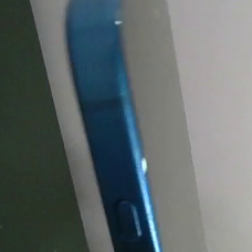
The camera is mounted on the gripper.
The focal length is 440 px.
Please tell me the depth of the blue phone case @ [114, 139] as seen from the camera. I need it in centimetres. Approximately 6.9 cm.
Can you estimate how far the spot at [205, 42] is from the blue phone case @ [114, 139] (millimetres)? Approximately 719 mm.
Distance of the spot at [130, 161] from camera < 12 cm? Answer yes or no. Yes.
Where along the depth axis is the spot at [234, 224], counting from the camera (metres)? Approximately 0.766 m.
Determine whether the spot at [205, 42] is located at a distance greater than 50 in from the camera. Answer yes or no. No.
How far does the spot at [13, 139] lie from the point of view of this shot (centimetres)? Approximately 65.5 cm.
